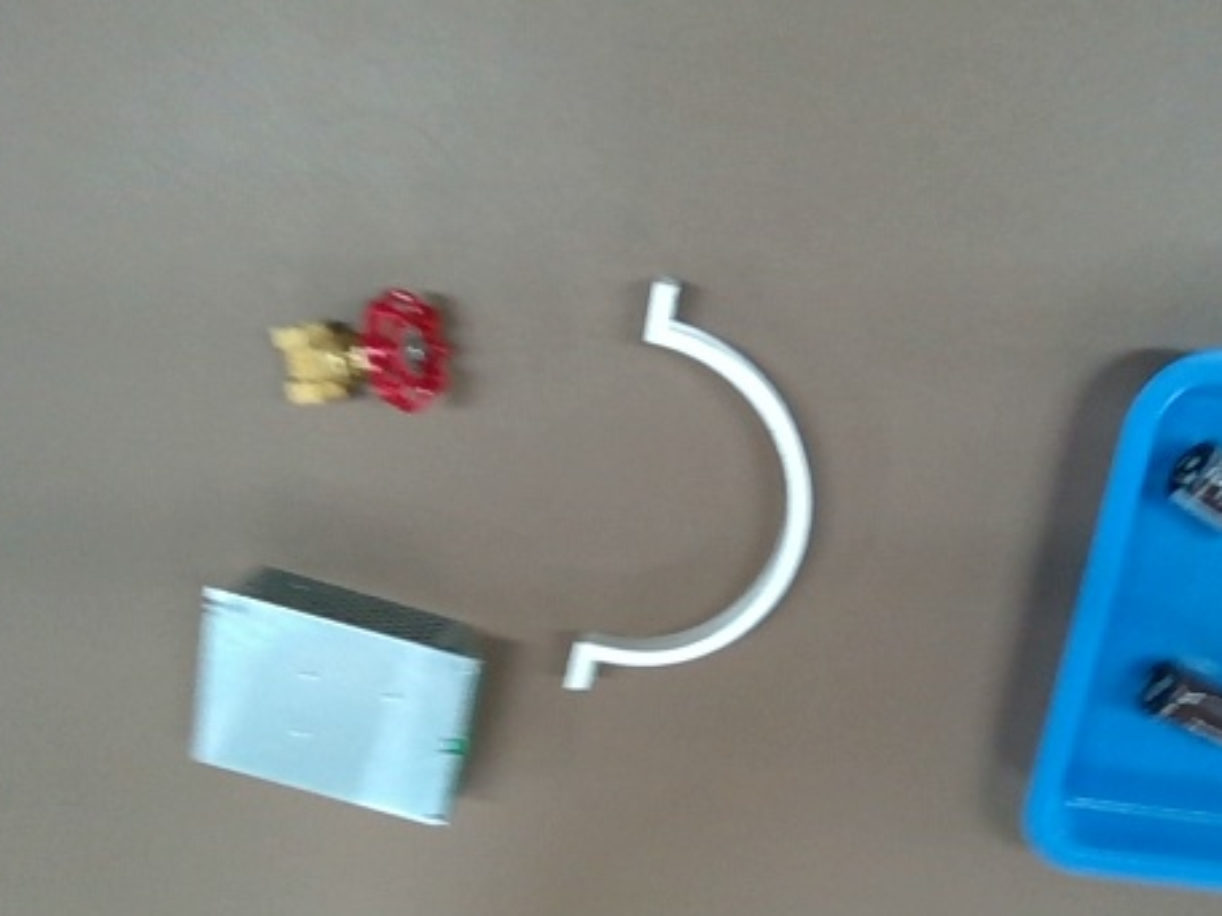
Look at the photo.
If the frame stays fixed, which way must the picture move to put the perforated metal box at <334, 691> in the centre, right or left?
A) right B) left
A

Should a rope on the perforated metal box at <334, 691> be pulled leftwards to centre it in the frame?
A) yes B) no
B

